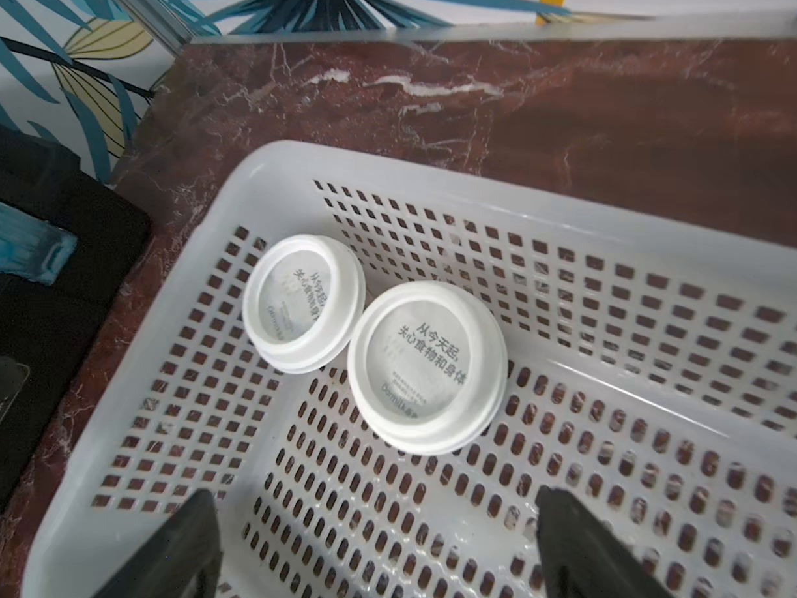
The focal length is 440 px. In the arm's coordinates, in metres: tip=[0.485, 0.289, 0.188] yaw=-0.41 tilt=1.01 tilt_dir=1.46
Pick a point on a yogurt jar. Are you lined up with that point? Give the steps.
Yogurt jar: pixel (425, 357)
Spot straight below the gripper: (508, 513)
Offset right in the picture ~ -0.015 m
Offset up in the picture ~ 0.057 m
Picture right, in the arm's axes = (cos(yaw), sin(yaw)) = (cos(-0.41), sin(-0.41)) = (0.917, -0.399)
Picture up, in the arm's axes = (-sin(yaw), cos(yaw)) = (0.399, 0.917)
Move = offset right * picture right + offset up * picture up = -0.015 * (0.917, -0.399) + 0.057 * (0.399, 0.917) = (0.009, 0.058) m
Target = tip + move = (0.485, 0.289) + (0.009, 0.058) = (0.494, 0.347) m
Distance to move = sqrt(0.009**2 + 0.058**2) = 0.059 m
Lined up (within 0.02 m)? 0.059 >= 0.02, so no
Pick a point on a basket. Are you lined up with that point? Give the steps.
Basket: pixel (760, 397)
Spot straight below the gripper: (508, 513)
Offset right in the picture ~ 0.108 m
Offset up in the picture ~ 0.038 m
Picture right, in the arm's axes = (cos(yaw), sin(yaw)) = (cos(-0.41), sin(-0.41)) = (0.917, -0.399)
Picture up, in the arm's axes = (-sin(yaw), cos(yaw)) = (0.399, 0.917)
Move = offset right * picture right + offset up * picture up = 0.108 * (0.917, -0.399) + 0.038 * (0.399, 0.917) = (0.114, -0.008) m
Target = tip + move = (0.485, 0.289) + (0.114, -0.008) = (0.599, 0.281) m
Distance to move = sqrt(0.114**2 + (-0.008)**2) = 0.114 m
Lined up (within 0.02 m)? 0.114 >= 0.02, so no
